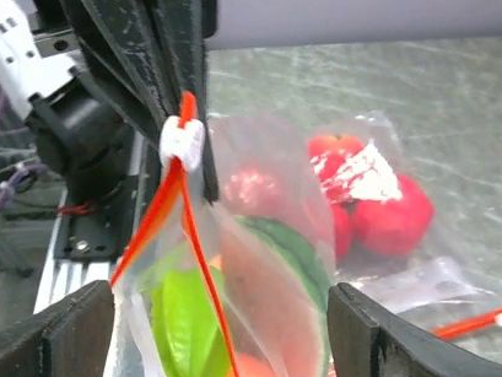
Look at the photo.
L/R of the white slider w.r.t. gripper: left
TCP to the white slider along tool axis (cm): 3.4
